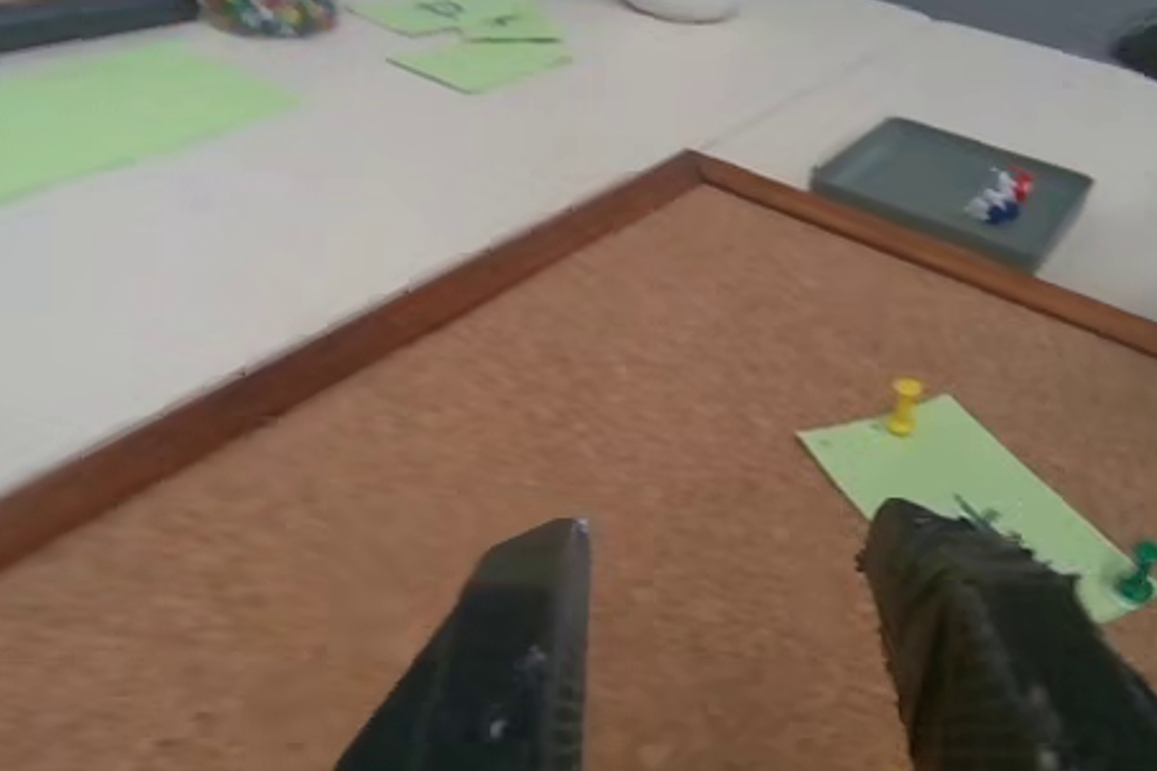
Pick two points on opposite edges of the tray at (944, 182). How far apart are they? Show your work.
Real span ≈ 9.2 cm
Opposite edges: (849, 146), (1066, 228)
Apparent span = sqrt((1066 - 849)^2 + (228 - 146)^2) = 232 px
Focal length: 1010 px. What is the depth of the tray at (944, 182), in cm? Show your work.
Depth = focal length * real span / apparent span = 1010 * 9.2 / 232 = 40.1 cm
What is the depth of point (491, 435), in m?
0.233
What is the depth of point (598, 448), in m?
0.234
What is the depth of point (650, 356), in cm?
26.6
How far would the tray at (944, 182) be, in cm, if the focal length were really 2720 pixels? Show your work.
Depth = focal length * real span / apparent span = 2720 * 9.2 / 232 = 107.9 cm
